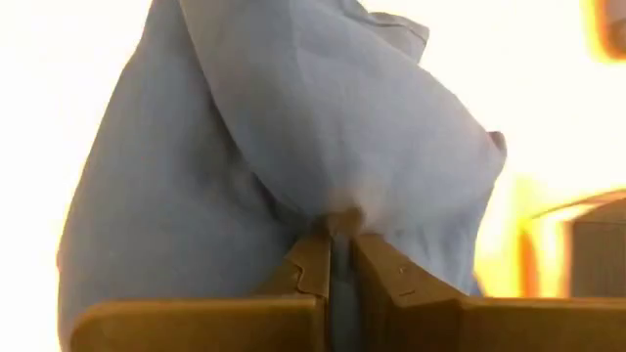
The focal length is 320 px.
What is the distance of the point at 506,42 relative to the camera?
25.7 centimetres

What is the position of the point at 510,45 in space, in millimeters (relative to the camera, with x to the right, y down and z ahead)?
(164, -111, 258)

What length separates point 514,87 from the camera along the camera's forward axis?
26.1 cm

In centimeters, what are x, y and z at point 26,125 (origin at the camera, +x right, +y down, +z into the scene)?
(-13.9, -2.7, 15.4)

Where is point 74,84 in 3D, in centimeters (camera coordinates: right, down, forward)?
(-12.0, -4.9, 16.1)

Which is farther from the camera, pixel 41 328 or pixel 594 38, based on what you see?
pixel 594 38

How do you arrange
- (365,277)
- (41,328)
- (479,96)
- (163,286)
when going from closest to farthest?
(365,277), (163,286), (41,328), (479,96)

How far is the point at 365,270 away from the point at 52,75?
0.180 m

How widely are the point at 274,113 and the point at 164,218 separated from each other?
51 mm

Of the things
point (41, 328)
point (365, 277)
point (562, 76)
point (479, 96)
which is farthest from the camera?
point (562, 76)

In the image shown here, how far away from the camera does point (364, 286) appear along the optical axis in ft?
0.257

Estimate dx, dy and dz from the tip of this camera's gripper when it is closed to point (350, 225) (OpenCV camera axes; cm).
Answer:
(0.2, -0.5, -1.1)

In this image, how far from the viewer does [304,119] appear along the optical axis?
0.103m

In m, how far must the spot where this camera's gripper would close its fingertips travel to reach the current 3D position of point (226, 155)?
0.048

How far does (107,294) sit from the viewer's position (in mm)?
106

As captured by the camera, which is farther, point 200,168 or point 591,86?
point 591,86

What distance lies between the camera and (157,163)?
11.0 cm

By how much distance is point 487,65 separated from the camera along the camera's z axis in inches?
9.86

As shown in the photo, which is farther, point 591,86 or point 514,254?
point 591,86

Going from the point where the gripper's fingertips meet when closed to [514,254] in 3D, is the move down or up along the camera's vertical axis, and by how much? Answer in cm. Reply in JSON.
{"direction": "down", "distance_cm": 4.3}

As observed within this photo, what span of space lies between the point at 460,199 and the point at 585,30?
0.292m

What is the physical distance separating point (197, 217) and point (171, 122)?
1.37 inches

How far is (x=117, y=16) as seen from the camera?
0.546ft

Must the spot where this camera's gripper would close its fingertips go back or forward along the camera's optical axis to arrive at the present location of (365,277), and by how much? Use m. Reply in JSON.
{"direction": "back", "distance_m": 0.032}

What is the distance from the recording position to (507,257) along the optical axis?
25.9cm

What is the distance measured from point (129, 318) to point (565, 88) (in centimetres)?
36.5
